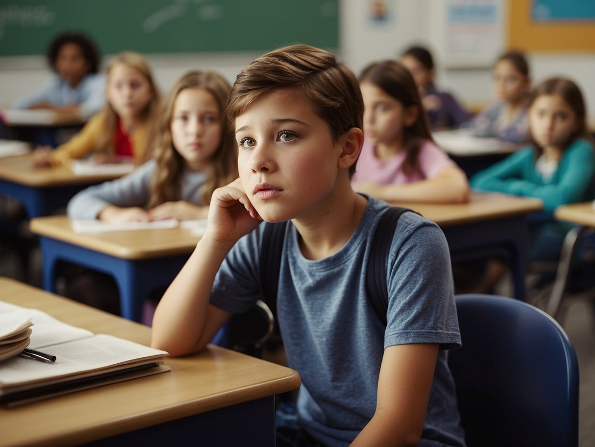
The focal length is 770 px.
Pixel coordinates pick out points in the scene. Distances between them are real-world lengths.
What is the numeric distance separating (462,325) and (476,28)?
253 inches

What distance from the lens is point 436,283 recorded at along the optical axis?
1.15m

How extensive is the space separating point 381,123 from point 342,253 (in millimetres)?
1406

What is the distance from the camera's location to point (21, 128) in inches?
193

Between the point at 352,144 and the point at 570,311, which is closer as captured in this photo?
the point at 352,144

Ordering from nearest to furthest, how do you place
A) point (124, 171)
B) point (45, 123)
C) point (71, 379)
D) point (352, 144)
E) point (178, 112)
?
point (71, 379)
point (352, 144)
point (178, 112)
point (124, 171)
point (45, 123)

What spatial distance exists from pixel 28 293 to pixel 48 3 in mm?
4675

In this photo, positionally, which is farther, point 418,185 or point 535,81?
point 535,81

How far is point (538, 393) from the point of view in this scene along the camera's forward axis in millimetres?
1234

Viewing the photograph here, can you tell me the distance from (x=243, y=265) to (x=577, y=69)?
656cm

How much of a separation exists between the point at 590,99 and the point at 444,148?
3790 mm

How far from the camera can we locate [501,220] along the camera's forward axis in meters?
2.39

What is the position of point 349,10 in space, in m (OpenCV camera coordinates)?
(0.46, -1.90, 6.90)

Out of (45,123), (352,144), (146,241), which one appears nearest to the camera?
(352,144)

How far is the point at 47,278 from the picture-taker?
2.31 metres

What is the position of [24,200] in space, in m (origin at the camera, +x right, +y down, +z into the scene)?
(-1.04, -0.09, 2.97)

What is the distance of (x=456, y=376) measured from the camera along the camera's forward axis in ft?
4.46

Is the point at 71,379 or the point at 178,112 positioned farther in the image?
the point at 178,112

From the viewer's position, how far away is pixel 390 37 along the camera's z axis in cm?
716

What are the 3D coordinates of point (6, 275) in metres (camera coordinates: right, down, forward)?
(-1.51, 0.27, 4.03)

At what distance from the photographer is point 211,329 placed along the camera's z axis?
129cm

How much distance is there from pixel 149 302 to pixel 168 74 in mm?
4277

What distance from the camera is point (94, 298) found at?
2.34 metres
